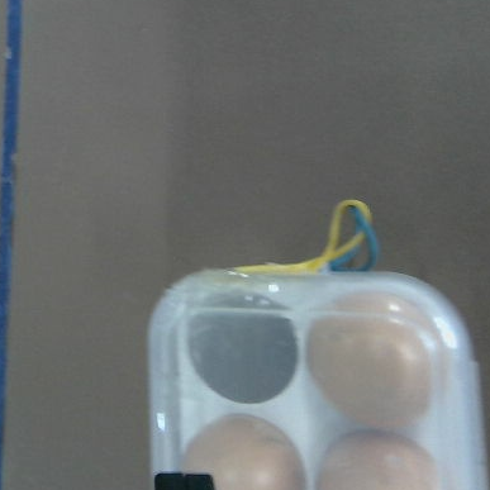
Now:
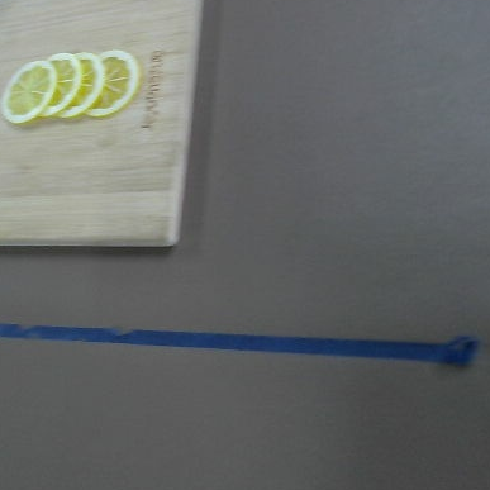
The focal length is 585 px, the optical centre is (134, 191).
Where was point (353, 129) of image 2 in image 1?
out of view
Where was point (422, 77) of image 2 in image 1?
out of view
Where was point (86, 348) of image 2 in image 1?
out of view
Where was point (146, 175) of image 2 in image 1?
out of view
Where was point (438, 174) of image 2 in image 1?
out of view
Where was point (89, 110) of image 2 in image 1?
out of view
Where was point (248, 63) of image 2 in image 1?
out of view
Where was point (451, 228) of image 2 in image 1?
out of view
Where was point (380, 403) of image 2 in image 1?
out of view
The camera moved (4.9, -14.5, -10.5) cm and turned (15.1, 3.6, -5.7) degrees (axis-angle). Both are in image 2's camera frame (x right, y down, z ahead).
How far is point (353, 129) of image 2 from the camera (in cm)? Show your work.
Match in image 1: out of view, so can't triangulate
Depth ≈ 39.0 cm
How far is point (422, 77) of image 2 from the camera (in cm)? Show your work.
Match in image 1: out of view, so can't triangulate
Depth ≈ 38.4 cm
